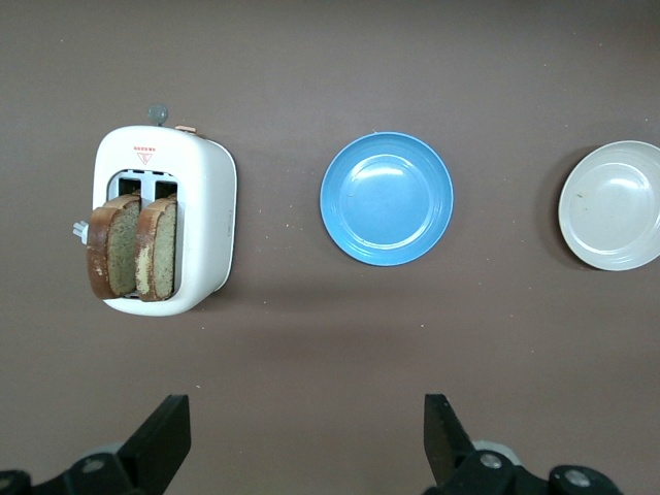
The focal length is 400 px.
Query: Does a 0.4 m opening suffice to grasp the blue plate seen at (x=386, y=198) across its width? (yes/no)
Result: Yes
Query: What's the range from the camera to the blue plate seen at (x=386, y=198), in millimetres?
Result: 611 mm
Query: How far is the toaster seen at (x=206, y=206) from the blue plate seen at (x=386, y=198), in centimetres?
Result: 27.1 cm
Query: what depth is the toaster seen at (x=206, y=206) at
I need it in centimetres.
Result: 47.0 cm
